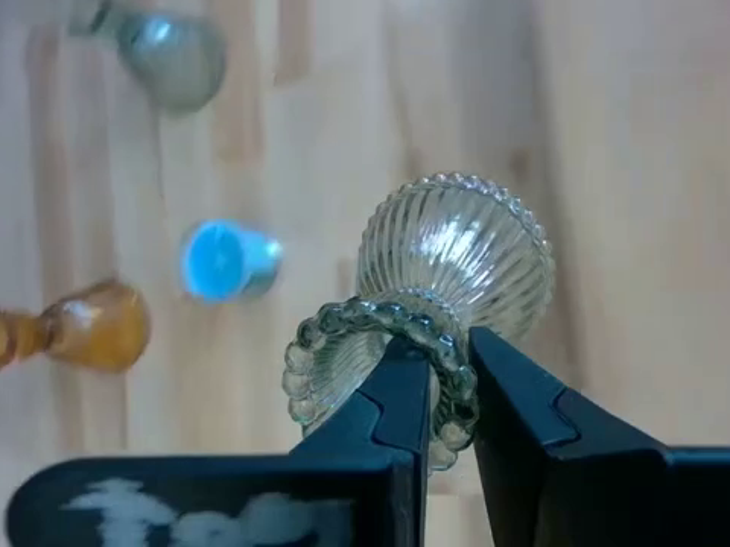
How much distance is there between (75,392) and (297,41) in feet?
1.04

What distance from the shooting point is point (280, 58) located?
35.2 cm

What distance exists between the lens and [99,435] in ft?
1.30

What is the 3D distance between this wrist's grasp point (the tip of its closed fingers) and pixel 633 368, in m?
0.17

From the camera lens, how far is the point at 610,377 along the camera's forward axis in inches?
9.25

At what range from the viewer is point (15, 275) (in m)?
0.43

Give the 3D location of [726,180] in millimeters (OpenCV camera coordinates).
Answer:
(173, -45, 220)

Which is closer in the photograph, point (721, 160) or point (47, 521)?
point (47, 521)

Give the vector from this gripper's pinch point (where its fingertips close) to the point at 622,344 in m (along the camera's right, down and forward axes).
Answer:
(0.107, 0.017, 0.125)

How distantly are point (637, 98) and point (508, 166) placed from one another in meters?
0.08

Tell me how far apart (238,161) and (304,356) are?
0.29m

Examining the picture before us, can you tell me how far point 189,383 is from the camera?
37.0cm

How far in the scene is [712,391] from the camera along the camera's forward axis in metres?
0.22

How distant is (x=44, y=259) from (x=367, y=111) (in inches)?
11.39

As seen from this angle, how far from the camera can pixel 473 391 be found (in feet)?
0.29

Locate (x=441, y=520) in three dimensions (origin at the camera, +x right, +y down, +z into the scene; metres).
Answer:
(0.048, 0.154, 0.306)

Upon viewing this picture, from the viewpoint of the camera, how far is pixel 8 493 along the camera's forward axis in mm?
424

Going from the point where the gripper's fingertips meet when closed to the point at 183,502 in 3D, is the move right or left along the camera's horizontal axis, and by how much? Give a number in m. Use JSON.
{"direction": "left", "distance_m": 0.033}

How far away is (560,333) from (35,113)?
0.44 meters

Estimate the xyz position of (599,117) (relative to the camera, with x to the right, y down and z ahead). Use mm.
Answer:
(119, -79, 240)

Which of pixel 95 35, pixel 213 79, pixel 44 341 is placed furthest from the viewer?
pixel 213 79

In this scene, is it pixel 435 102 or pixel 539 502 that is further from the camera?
pixel 435 102

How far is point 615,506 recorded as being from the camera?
0.04 m

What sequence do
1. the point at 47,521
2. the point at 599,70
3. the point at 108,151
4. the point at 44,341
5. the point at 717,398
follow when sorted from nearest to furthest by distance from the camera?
the point at 47,521 → the point at 717,398 → the point at 599,70 → the point at 44,341 → the point at 108,151

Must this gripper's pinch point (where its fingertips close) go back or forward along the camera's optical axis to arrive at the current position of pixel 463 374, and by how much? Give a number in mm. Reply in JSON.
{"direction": "back", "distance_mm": 21}

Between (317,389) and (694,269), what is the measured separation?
212 mm

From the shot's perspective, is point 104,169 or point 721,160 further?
point 104,169
